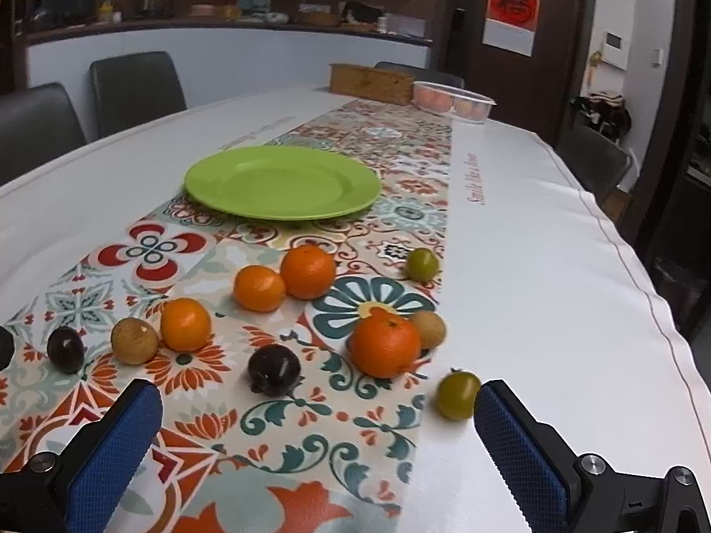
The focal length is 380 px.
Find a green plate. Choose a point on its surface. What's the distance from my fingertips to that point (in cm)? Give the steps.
Where the fingertips would meet: pixel (321, 373), depth ~ 12.9 cm
Green plate: pixel (249, 181), depth ~ 43.2 cm
Forward = object depth - fingertip depth = 43.2 - 12.9 = 30.3 cm
Right of the fingertips ~ -8.2 cm
Down from the fingertips ~ -13.7 cm
Distance = sqrt(forward**2 + right**2 + down**2) = sqrt(30.3**2 + (-8.2)**2 + (-13.7)**2) = 34.2 cm
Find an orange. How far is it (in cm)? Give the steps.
Location: (307, 268)
Opposite edges: (298, 245), (319, 297)
Span in pixels = sqrt((319 - 298)**2 + (297 - 245)**2) = 56 px
True span ~ 3.8 cm
Distance = focal length * true span / span in pixels = 380 * 3.8 / 56 = 25.8 cm
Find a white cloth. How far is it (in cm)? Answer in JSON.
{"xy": [551, 307], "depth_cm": 29.2}
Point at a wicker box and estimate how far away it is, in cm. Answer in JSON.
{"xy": [348, 78], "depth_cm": 107.9}
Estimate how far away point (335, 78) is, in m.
1.09
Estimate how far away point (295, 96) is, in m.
1.01
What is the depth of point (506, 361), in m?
0.23
